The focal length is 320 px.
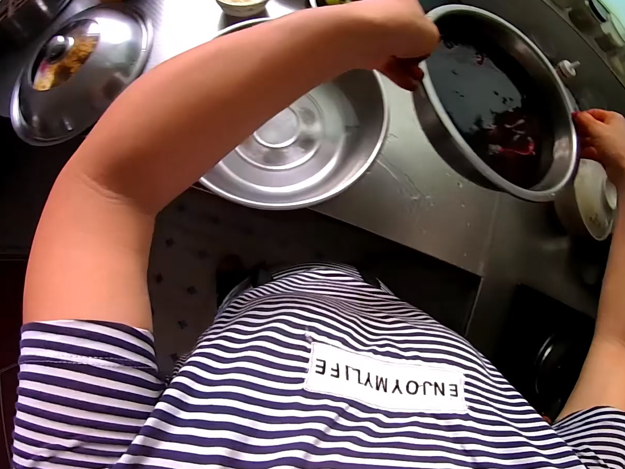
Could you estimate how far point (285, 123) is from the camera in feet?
1.633

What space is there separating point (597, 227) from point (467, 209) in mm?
341

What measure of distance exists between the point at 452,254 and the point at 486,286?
0.106m

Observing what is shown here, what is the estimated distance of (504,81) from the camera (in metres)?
0.318

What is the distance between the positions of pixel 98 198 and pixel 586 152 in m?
0.481

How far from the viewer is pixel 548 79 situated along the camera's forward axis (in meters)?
0.303

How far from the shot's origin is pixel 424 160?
543mm

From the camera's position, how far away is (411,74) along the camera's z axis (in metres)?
0.233

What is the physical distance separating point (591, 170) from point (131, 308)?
82.3cm

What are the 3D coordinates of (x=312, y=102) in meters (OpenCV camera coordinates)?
(-0.001, -0.225, 0.510)

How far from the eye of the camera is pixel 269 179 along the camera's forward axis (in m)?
0.469

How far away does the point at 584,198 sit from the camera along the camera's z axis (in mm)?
494

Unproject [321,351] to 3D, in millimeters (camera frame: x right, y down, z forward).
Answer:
(6, 79, 207)

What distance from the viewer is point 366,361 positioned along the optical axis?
21.8 centimetres

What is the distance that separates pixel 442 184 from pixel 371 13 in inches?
17.07

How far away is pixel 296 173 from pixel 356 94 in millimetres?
188

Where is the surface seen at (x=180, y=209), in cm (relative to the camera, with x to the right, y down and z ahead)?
(-55.9, -11.2, 127.6)

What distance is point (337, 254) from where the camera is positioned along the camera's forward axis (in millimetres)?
1293
